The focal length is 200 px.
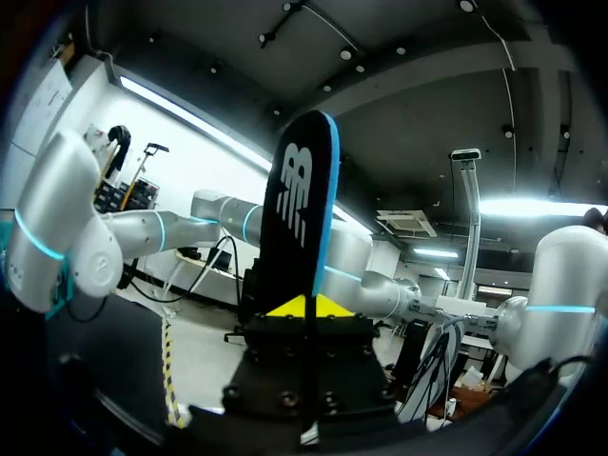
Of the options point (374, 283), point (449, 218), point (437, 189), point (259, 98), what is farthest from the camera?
point (449, 218)

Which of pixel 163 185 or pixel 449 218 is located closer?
pixel 163 185

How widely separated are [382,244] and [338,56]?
4.21 meters

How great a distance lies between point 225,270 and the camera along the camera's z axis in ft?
8.95

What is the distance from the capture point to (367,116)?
2.29 m

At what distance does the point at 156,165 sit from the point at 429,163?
4072mm

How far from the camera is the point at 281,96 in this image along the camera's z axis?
95.58 inches

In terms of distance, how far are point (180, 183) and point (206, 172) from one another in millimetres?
455

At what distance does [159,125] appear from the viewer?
7.225 feet

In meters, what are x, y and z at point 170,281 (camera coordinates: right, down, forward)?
(-1.914, 0.771, 2.346)

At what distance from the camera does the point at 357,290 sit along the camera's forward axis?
364 mm

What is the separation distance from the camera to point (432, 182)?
2810 millimetres

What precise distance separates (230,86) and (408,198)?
376.9cm

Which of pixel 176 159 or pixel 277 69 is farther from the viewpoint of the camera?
pixel 176 159

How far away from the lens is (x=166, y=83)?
186.1 centimetres

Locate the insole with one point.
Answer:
(300, 210)

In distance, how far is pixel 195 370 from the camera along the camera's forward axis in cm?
121.1

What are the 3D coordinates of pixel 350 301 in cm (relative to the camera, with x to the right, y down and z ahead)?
(8.7, 13.7, 35.1)
